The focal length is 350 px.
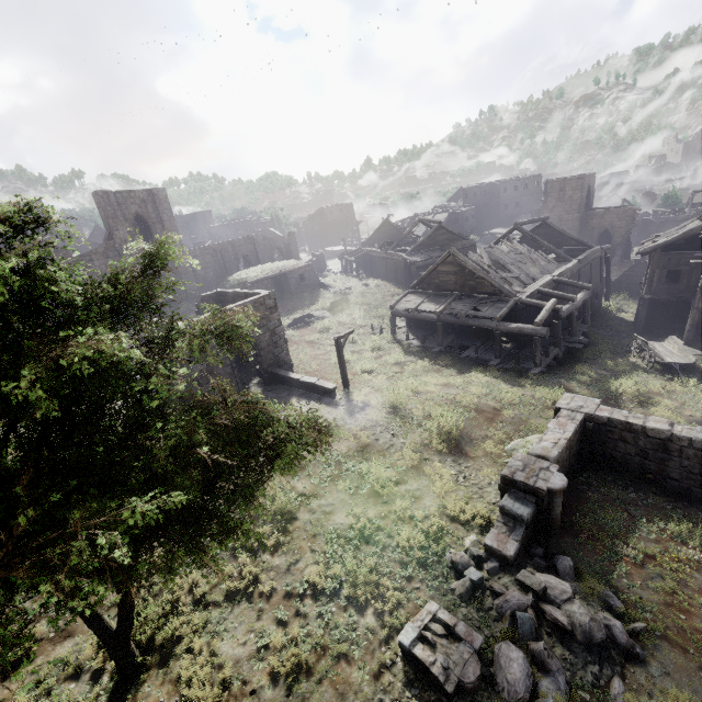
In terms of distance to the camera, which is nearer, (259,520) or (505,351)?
(259,520)

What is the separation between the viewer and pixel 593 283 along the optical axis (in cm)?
2995

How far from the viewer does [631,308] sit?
32031mm

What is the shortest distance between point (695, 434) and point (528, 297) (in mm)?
12983

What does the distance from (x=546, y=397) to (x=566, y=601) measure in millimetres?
10866

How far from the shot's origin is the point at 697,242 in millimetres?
23750

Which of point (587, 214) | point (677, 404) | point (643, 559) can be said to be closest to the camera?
point (643, 559)

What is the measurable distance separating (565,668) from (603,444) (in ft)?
26.9

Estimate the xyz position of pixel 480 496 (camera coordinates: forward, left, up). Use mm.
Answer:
(12547, -4646, -5195)

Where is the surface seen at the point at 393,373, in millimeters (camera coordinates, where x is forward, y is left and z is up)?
(22359, -2690, -1432)

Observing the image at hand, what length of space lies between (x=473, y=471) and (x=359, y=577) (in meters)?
6.29

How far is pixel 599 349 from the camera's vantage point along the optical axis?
78.7 feet

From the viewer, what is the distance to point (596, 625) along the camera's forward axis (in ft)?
26.1

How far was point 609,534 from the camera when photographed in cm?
1055

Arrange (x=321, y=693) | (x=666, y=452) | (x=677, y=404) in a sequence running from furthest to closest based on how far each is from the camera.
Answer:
(x=677, y=404) → (x=666, y=452) → (x=321, y=693)

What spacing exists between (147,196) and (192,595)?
35.2 meters

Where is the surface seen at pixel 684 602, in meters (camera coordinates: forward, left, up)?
(8.80, -8.37, -6.31)

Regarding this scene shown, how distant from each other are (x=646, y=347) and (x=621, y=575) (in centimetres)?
1690

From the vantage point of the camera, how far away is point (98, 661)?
8.25 meters

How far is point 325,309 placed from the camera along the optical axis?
34.6m

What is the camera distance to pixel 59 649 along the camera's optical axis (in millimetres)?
8648

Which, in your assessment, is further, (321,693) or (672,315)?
(672,315)

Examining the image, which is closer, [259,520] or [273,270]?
[259,520]
